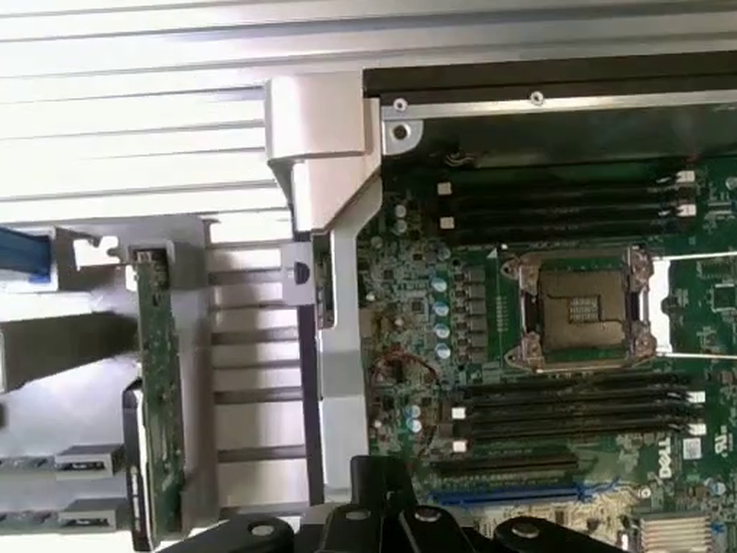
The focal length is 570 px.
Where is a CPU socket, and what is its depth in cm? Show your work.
Pixel: (581, 296)
Endpoints: (576, 249), (581, 369)
Span in pixels = √((581 - 576)² + (369 - 249)²) = 120 px
Real span ≈ 7.7 cm
Depth = focal length · real span / span in pixels = 570 · 7.7 / 120 = 36.6 cm
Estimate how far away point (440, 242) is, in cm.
36.0
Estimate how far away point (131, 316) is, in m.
0.37
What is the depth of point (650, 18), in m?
0.37
